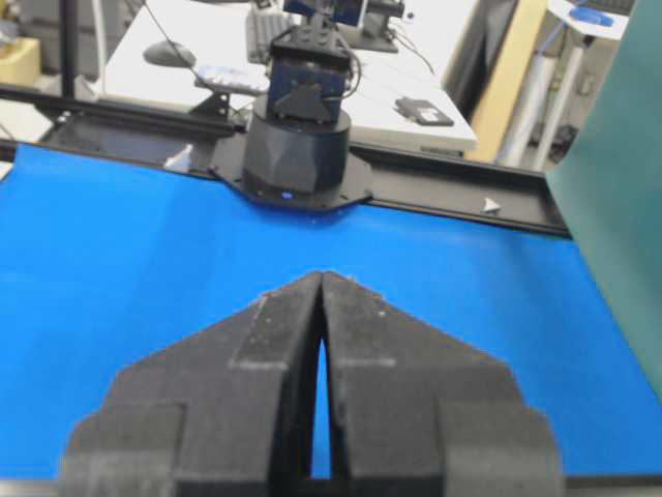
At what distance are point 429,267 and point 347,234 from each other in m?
0.097

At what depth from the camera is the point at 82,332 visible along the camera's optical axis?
1.769 ft

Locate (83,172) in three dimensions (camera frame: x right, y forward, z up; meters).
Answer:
(-0.269, 0.739, 0.094)

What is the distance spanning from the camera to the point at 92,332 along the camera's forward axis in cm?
54.2

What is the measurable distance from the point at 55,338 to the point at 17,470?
4.97 inches

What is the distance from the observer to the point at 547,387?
602 millimetres

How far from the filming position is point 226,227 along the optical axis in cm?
70.9

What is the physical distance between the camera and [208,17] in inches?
57.90

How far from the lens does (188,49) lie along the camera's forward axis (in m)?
1.214

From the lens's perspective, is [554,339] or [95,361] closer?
[95,361]

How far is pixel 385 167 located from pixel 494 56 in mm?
1567

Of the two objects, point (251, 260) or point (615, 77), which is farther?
point (615, 77)

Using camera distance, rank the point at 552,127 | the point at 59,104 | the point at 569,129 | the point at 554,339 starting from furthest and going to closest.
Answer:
the point at 569,129 > the point at 552,127 > the point at 59,104 > the point at 554,339

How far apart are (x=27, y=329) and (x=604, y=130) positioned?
2.290 feet

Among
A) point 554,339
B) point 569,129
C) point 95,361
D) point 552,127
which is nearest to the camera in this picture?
point 95,361

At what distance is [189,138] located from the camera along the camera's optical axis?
89.2cm

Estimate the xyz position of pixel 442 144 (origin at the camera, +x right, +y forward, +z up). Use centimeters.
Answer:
(19.8, 116.8, 19.6)

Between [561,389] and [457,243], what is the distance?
8.68 inches

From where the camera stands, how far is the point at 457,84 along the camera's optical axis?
92.38 inches

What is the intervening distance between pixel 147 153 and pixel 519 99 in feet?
6.112

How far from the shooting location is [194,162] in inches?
32.55

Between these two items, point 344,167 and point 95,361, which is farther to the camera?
point 344,167

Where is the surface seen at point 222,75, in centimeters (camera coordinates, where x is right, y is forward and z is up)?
(-18.1, 115.8, 31.4)
